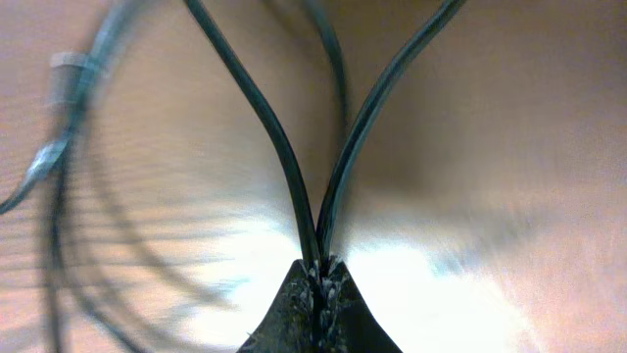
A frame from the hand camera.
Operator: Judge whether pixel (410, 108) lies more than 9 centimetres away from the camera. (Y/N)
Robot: Y
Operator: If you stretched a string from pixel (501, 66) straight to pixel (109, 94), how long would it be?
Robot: Approx. 17.2 centimetres
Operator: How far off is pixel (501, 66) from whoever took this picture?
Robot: Approx. 12.6 centimetres
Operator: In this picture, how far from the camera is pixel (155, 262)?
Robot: Approx. 15.0 centimetres
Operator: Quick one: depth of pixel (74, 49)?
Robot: Approx. 14.8 centimetres
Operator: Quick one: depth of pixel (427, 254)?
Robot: Approx. 13.4 centimetres
